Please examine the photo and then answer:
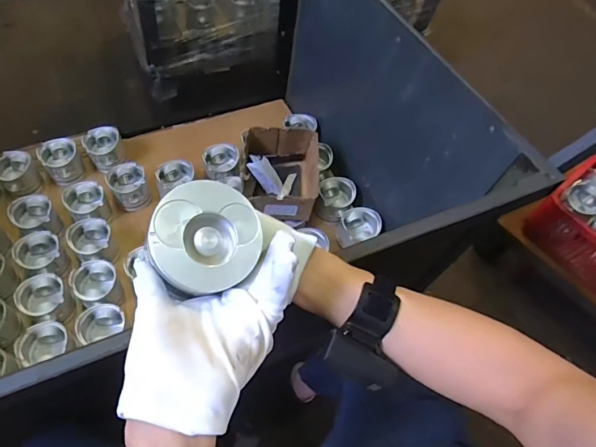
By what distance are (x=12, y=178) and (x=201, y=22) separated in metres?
0.728

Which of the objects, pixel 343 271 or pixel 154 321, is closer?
pixel 154 321

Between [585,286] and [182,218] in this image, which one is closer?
[182,218]

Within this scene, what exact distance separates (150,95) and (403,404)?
1216 mm

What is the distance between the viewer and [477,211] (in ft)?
1.833

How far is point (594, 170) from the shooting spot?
1314 mm

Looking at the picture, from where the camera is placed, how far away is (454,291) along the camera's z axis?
1171mm

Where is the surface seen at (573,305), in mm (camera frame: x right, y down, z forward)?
(674, 202, 1093)

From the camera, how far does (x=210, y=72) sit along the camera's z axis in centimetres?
136.7

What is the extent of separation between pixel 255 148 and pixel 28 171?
0.564 m

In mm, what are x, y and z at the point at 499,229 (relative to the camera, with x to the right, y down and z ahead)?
(542, 17, 1187)

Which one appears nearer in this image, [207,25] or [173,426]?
[173,426]

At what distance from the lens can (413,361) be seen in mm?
381

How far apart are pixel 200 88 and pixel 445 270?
3.145 feet

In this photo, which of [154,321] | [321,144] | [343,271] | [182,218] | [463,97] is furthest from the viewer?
[321,144]

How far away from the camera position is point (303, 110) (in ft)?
3.923

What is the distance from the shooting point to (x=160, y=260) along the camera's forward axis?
31.6 centimetres

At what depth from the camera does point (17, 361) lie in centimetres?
72.4

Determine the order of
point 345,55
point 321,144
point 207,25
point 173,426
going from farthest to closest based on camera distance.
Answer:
1. point 207,25
2. point 321,144
3. point 345,55
4. point 173,426

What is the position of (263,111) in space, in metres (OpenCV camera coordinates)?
(-0.111, -0.342, 1.266)

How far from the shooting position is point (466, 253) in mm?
1177

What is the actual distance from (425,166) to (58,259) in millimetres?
786

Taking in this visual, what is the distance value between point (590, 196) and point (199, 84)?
116.2 centimetres
